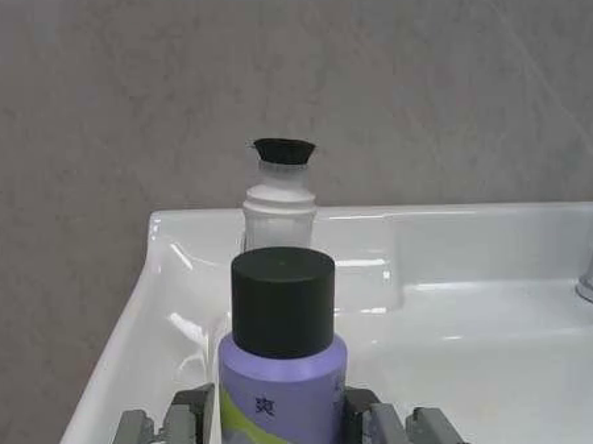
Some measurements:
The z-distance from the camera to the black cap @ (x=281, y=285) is 16.1cm.
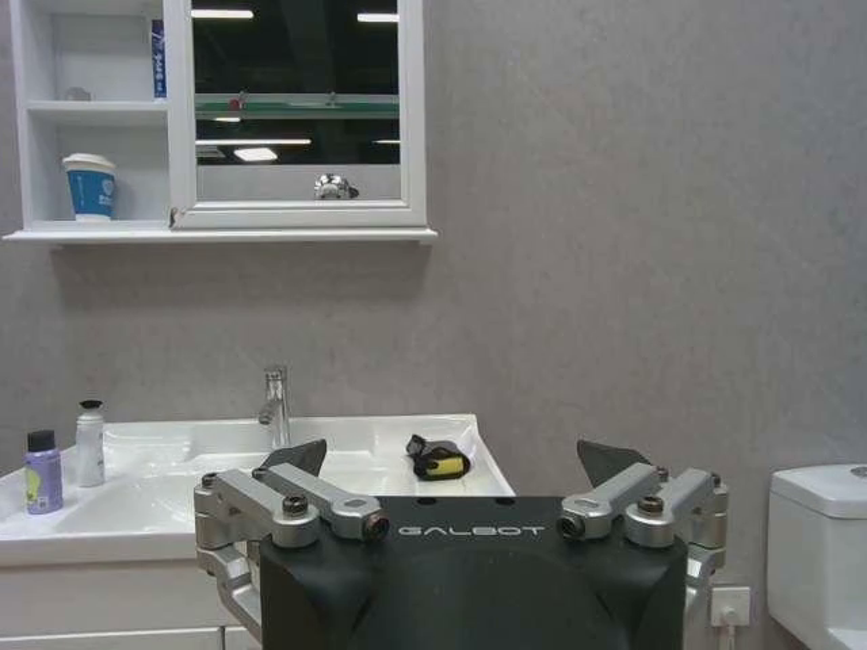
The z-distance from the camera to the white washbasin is 90.8cm.
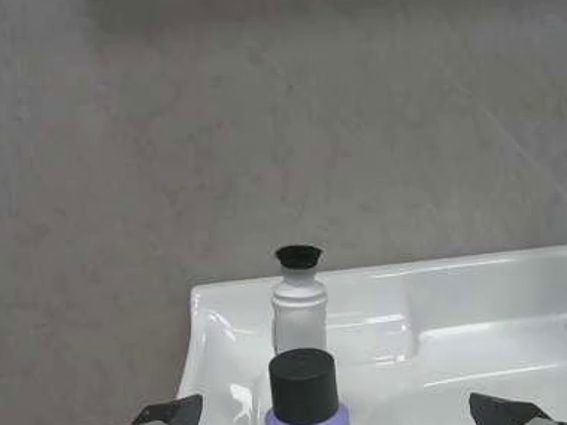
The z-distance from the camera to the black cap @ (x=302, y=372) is 29.9cm.
